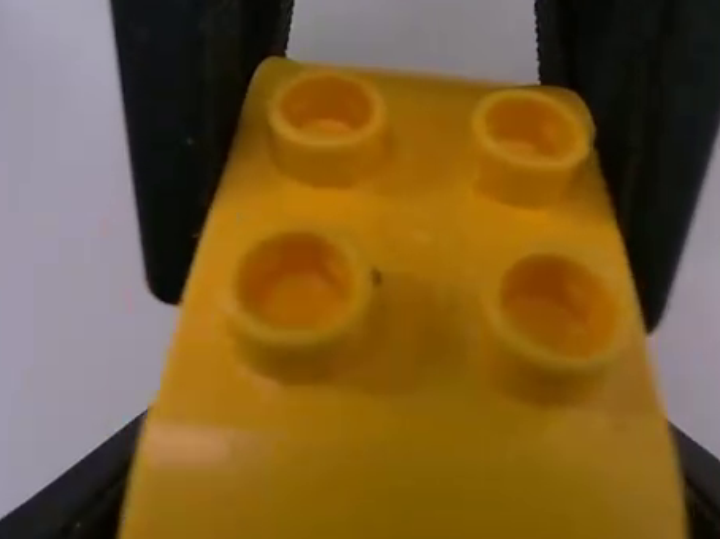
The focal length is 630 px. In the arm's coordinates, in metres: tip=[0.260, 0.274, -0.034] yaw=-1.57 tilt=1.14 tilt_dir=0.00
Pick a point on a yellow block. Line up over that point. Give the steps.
Yellow block: at (408, 381)
Where the gripper would land: (395, 422)
Gap right in the picture: about 0.001 m
Gap up in the picture: about -0.015 m, after correcting for the viewing angle (in raw pixels, the point is above the landing spot)
Picture right, in the arm's axes = (cos(yaw), sin(yaw)) = (cos(-1.57), sin(-1.57)) = (0.001, -1.000)
Picture up, in the arm's axes = (-sin(yaw), cos(yaw)) = (1.000, 0.001)
Move = gap right * picture right + gap up * picture up = 0.001 * (0.001, -1.000) + (-0.015) * (1.000, 0.001) = (-0.015, -0.001) m
Goal = tip + move = (0.260, 0.274) + (-0.015, -0.001) = (0.245, 0.273) m
Length of the move = sqrt((-0.015)^2 + (-0.001)^2) = 0.015 m
Lined up before moving (within 0.02 m)? 0.015 < 0.02, so yes
